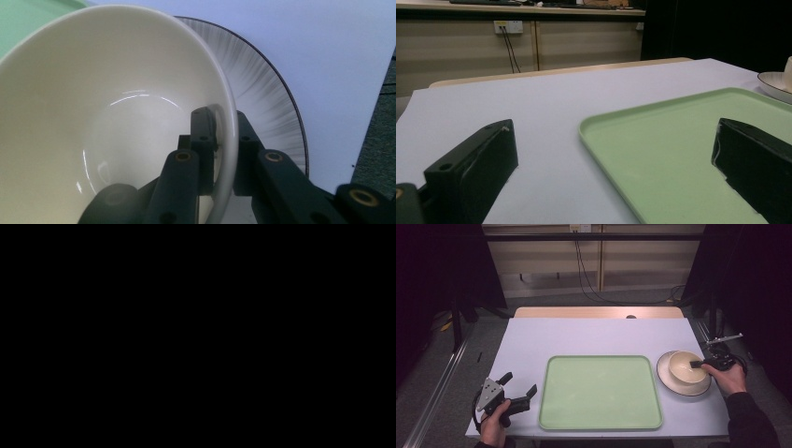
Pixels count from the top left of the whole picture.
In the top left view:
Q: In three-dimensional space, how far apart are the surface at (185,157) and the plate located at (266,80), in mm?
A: 89
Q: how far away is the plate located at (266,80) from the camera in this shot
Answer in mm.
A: 135
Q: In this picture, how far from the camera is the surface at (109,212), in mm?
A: 52
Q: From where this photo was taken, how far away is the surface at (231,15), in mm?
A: 164
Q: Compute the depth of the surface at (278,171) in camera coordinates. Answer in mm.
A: 62
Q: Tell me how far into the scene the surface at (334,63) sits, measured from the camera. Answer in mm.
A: 141
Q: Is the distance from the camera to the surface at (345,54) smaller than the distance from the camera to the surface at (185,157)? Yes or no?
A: No.
